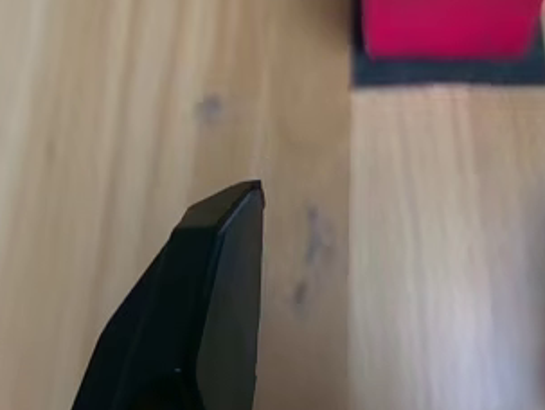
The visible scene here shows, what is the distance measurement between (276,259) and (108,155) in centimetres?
4.9

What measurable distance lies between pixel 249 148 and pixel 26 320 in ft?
0.204

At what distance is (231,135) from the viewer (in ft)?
0.570

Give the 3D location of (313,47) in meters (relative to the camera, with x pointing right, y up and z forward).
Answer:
(0.011, 0.040, 0.178)

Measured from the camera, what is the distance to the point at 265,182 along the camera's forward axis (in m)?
0.169

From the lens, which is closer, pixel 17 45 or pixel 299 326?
pixel 299 326

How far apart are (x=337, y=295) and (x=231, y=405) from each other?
0.070 meters

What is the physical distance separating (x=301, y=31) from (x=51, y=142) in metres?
0.067

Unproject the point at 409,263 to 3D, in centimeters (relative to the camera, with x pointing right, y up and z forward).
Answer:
(3.1, -1.3, 15.8)

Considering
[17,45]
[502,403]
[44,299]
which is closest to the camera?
[502,403]

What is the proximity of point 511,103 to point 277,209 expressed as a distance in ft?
0.204

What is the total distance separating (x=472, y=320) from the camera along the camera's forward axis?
153mm

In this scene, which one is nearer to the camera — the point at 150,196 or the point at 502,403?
the point at 502,403

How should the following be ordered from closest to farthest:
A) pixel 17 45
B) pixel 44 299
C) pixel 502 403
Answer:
pixel 502 403 → pixel 44 299 → pixel 17 45

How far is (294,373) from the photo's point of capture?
155 mm

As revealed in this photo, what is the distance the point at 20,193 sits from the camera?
0.177 metres

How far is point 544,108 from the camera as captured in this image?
16.5cm

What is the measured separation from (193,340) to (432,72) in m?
0.112

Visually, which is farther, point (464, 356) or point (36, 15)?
point (36, 15)

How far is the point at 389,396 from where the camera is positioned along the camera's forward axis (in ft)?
0.494

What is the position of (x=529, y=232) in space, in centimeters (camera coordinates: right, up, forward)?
(5.9, -0.6, 15.6)

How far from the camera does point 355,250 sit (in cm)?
16.1

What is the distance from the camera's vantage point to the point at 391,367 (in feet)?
0.500
